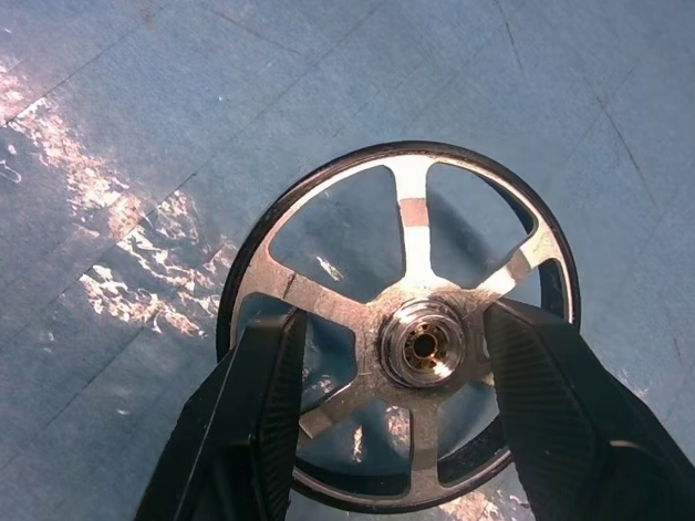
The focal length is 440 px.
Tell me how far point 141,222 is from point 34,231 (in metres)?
0.025

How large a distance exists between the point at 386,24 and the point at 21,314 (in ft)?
0.463

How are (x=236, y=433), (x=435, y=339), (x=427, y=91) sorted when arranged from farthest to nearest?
(x=427, y=91) > (x=435, y=339) > (x=236, y=433)

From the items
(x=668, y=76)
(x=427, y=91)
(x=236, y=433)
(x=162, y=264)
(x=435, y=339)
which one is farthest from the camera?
(x=668, y=76)

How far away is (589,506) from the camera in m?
0.063

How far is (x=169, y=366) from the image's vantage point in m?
0.111

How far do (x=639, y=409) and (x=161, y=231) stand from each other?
112 mm

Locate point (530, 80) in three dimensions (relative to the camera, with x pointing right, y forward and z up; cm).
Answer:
(7.1, 16.8, 6.9)

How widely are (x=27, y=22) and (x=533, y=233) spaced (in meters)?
0.147

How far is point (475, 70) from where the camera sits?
16.0 centimetres

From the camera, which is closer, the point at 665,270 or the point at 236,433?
the point at 236,433

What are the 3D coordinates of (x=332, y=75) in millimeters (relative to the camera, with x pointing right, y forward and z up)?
(-5, 143, 60)

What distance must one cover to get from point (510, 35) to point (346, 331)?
0.133 meters

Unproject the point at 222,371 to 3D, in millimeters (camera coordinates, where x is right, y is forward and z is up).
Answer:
(-21, 74, -19)

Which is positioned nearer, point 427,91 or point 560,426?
point 560,426

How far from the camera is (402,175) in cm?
9.6

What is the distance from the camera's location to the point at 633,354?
16.1cm

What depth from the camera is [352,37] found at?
147mm

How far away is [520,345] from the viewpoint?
8.1cm

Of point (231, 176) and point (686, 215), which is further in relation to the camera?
point (686, 215)

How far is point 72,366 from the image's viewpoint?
0.344 ft

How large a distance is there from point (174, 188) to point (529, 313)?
9.7 centimetres

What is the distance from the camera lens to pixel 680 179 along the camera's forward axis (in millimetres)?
183
